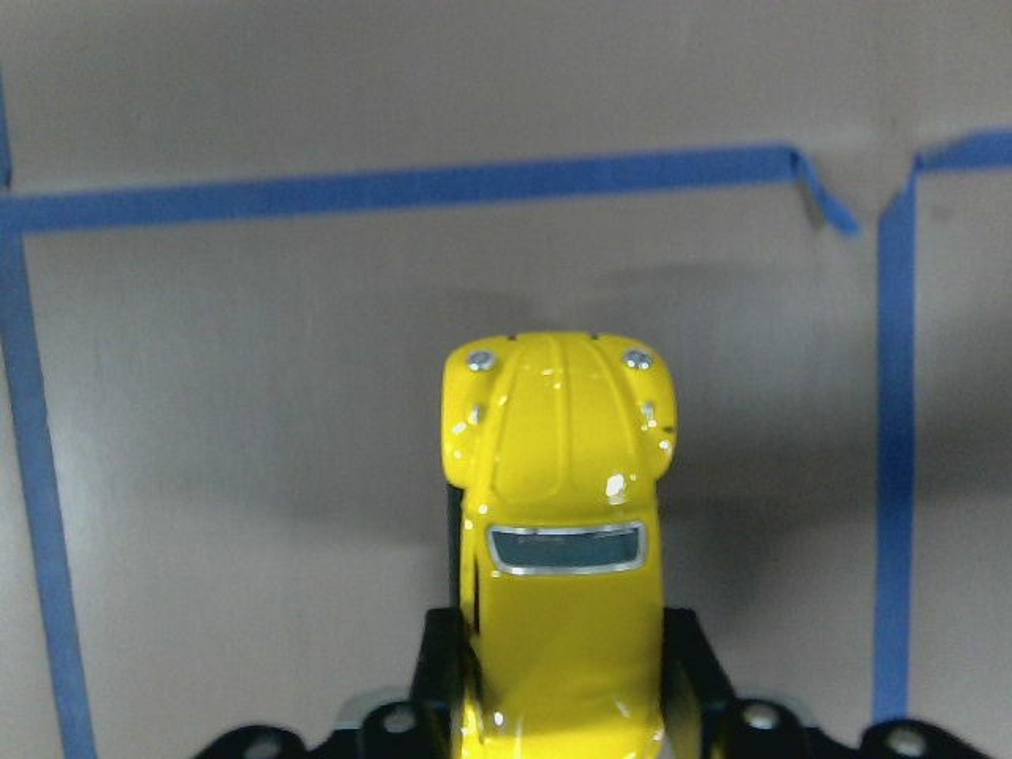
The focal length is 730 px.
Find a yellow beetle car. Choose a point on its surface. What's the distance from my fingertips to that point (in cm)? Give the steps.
Where the fingertips would meet: at (566, 645), depth ≈ 16.0 cm
Yellow beetle car: at (557, 418), depth ≈ 14.1 cm
Forward = object depth - fingertip depth = 14.1 - 16.0 = -1.9 cm
Right of the fingertips ≈ -0.3 cm
Down from the fingertips ≈ -5.1 cm
Straight-line distance = sqrt(forward^2 + right^2 + down^2) = sqrt((-1.9)^2 + (-0.3)^2 + (-5.1)^2) = 5.5 cm
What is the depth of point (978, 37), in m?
0.191
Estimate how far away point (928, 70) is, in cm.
19.3
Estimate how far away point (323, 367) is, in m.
0.207
